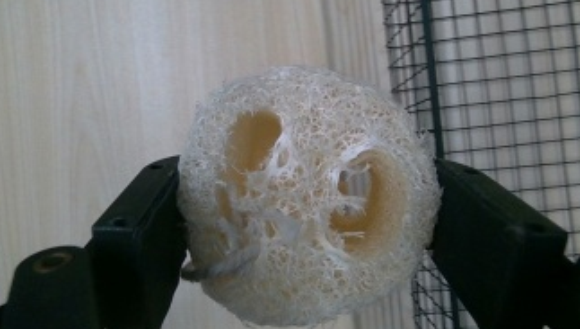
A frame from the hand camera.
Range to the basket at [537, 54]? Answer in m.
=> 0.23
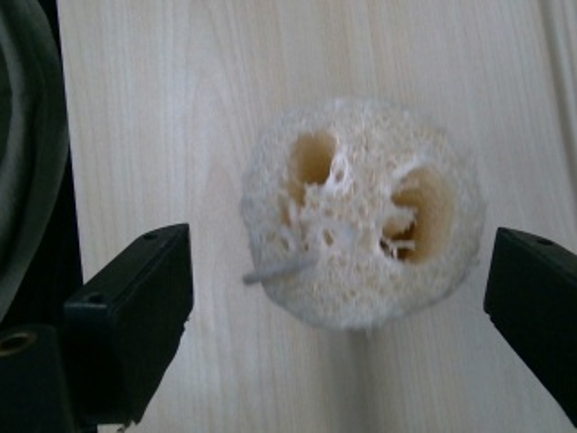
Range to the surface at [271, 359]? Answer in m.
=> 0.17
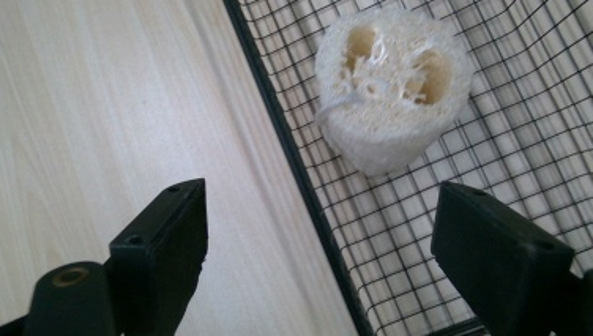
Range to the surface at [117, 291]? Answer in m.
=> 0.07
